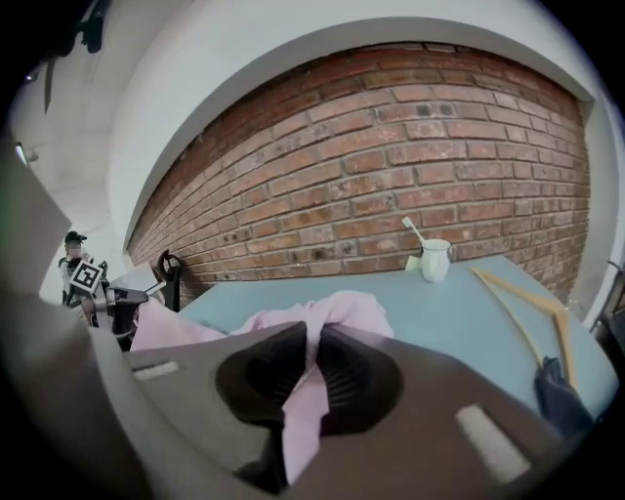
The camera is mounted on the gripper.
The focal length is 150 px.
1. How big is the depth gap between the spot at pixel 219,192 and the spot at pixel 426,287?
Approximately 0.212 metres
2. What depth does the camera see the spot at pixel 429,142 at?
Approximately 0.271 metres
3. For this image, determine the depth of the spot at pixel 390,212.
Approximately 0.369 metres
